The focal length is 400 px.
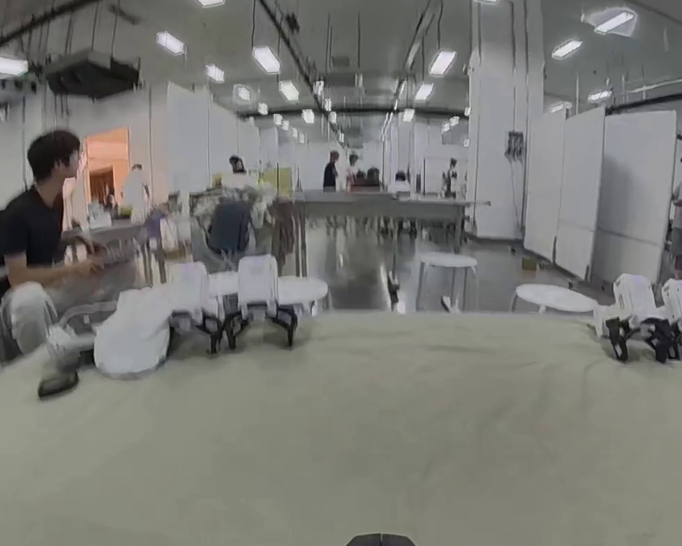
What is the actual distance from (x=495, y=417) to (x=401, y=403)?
0.476 feet

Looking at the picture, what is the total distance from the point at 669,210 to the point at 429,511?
3588mm

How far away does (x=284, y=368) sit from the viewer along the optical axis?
0.711 meters

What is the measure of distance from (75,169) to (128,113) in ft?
19.920

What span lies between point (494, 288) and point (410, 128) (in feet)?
15.072

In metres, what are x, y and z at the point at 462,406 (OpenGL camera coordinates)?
(0.184, -0.198, -0.553)

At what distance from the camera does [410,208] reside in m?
2.252

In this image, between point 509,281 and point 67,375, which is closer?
point 67,375

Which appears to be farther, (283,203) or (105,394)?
(283,203)

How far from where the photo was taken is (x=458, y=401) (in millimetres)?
569

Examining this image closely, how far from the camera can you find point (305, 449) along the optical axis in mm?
461

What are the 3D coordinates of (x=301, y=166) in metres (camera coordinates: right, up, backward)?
(-0.742, 2.014, -7.348)

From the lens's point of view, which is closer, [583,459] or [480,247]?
[583,459]

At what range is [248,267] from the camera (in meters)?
0.878

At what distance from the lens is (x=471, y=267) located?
191.8 cm

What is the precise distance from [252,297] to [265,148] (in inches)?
286.29

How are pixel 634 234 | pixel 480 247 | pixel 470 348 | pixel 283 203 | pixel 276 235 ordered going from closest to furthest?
pixel 470 348
pixel 283 203
pixel 276 235
pixel 634 234
pixel 480 247

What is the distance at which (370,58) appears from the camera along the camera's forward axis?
720.7cm

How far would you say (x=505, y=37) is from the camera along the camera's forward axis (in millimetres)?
5256

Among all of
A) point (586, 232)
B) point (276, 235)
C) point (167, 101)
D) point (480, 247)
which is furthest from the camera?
point (167, 101)

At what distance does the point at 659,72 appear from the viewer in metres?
5.688

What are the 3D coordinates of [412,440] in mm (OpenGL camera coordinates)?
(92, -214, -471)

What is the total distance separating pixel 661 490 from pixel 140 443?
2.281 feet
